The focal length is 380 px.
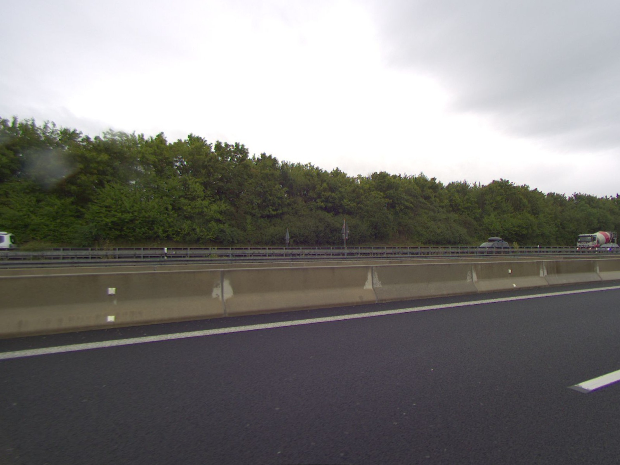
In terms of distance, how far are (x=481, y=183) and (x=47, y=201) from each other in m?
72.3

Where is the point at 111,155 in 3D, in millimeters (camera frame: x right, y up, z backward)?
(-21490, 8048, -41994)

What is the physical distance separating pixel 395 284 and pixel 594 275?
958 cm

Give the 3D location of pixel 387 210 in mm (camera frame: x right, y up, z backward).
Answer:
(12550, 3402, -61382)

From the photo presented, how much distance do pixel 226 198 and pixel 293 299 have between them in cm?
4089

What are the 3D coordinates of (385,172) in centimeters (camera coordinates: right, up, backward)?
(1243, 948, -6217)

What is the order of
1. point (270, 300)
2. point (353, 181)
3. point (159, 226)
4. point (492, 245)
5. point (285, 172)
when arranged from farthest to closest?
point (353, 181)
point (285, 172)
point (159, 226)
point (492, 245)
point (270, 300)

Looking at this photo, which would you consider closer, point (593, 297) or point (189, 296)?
point (189, 296)

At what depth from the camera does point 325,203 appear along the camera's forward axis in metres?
53.6

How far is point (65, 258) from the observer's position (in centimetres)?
1886

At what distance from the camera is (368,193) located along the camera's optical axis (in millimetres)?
58202

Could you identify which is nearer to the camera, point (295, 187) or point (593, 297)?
point (593, 297)

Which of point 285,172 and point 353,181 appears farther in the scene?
point 353,181

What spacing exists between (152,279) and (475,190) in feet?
260

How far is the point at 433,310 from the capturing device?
7471 millimetres

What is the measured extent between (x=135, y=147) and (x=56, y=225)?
36.8 ft

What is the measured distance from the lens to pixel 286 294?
25.1ft

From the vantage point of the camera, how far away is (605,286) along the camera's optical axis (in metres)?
11.5

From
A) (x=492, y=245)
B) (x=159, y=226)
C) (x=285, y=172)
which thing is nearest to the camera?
(x=492, y=245)

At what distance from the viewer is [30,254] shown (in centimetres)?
1859

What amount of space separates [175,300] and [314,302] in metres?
2.69

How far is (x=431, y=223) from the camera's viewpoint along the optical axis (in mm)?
61250

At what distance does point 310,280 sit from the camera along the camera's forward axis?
7.98 metres
